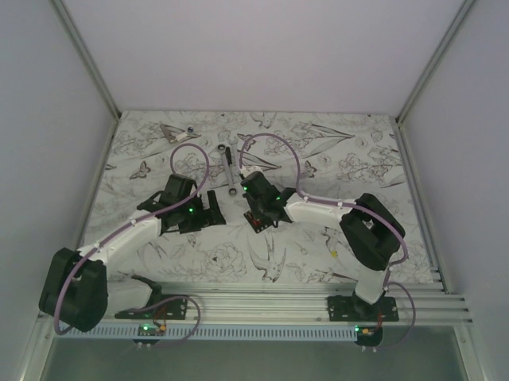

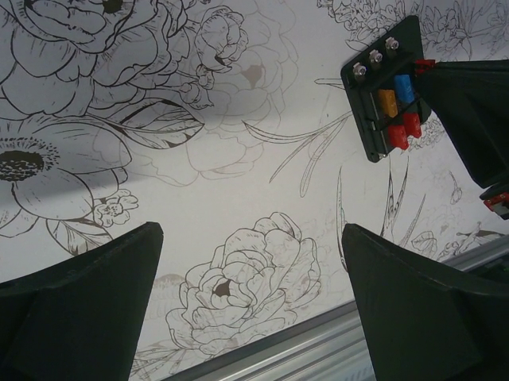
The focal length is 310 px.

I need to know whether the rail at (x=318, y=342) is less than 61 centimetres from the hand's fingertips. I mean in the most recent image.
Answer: yes
